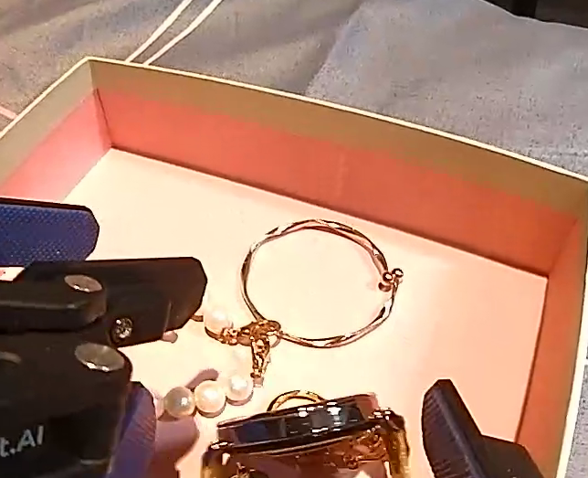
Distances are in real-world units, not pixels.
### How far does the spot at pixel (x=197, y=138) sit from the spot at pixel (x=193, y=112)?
0.012 m

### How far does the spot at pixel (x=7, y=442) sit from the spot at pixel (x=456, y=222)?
0.170 m

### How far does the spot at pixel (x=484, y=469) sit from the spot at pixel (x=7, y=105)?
0.282 m

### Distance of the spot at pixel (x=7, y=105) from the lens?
0.267 m

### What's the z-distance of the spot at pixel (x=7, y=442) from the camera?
0.054 m

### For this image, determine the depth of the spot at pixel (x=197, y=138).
0.220 m

